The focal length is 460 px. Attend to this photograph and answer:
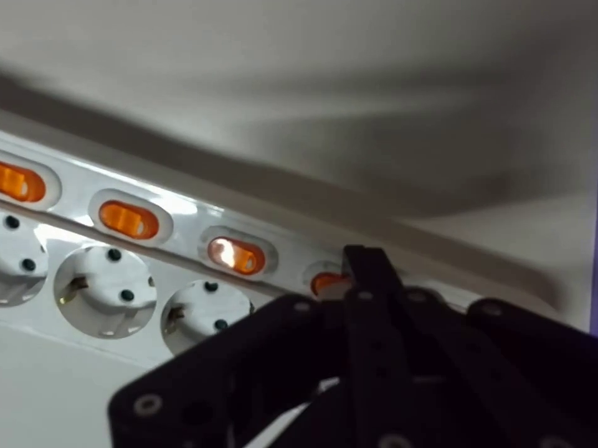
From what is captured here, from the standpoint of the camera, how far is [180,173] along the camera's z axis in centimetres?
19.2

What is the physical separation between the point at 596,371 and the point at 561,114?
0.440 ft

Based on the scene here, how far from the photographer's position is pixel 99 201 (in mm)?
165

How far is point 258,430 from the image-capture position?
0.11 meters

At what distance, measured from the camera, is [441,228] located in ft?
0.70

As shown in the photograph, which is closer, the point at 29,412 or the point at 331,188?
the point at 331,188

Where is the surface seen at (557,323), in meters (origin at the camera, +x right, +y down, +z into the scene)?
(0.065, 0.025, 0.117)

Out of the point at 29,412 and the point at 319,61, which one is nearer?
the point at 319,61

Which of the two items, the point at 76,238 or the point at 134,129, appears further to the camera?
the point at 134,129

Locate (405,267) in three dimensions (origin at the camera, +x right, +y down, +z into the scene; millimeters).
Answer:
(42, 17, 185)

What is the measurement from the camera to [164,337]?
18.3cm

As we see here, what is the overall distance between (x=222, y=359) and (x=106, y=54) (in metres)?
0.14

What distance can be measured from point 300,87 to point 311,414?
139 mm

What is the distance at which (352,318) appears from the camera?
0.11 meters

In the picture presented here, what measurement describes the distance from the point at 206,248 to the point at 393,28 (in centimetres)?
11.5

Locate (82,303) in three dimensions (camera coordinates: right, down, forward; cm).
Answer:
(-8.9, 3.3, 18.5)

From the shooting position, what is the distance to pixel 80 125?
190 millimetres

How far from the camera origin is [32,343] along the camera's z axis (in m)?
0.22

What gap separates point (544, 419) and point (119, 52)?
0.607ft

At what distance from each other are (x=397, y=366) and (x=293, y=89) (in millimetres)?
132

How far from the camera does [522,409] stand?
7.8 cm

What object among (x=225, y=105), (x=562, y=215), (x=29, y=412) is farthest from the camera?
(x=29, y=412)

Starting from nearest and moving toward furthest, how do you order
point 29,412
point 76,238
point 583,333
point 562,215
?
point 583,333
point 76,238
point 562,215
point 29,412
